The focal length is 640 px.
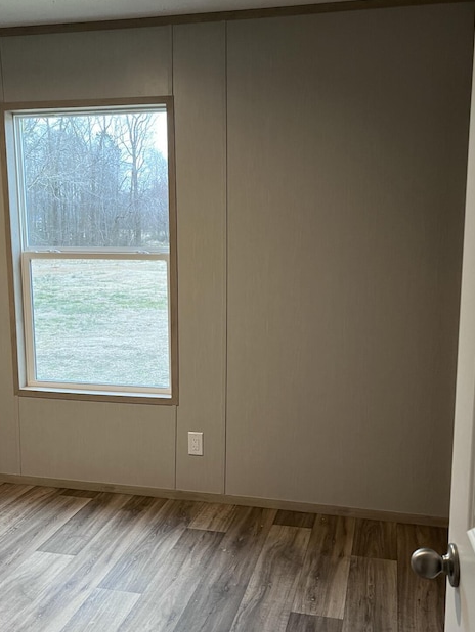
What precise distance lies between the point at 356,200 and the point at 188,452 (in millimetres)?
1565

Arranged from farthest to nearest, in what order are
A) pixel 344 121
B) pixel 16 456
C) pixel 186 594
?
pixel 16 456 > pixel 344 121 > pixel 186 594

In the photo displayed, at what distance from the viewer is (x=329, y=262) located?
10.3 ft

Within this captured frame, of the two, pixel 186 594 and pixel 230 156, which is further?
pixel 230 156

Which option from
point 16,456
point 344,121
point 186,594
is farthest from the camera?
point 16,456

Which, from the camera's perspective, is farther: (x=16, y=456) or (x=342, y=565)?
(x=16, y=456)

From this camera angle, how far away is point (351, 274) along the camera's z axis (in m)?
3.11

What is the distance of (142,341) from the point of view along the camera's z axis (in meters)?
3.51

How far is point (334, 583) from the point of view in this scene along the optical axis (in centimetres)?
265

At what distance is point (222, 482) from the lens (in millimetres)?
3409

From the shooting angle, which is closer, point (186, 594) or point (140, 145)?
point (186, 594)

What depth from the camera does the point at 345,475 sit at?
3.24 m

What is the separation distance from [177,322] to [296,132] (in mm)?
1122

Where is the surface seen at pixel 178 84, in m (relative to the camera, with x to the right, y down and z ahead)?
(-0.29, -1.15, 3.20)

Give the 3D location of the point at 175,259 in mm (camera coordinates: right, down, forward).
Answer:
(-318, -292, 3306)

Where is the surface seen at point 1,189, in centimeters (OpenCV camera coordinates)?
(-127, -68, 348)

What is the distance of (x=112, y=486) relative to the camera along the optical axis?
11.7ft

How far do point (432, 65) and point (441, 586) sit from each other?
2.26 m

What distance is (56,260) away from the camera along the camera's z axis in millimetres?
3547

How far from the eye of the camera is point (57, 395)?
3567mm

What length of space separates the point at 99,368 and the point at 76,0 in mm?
1854

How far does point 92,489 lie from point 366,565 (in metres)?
1.60

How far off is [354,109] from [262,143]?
46cm
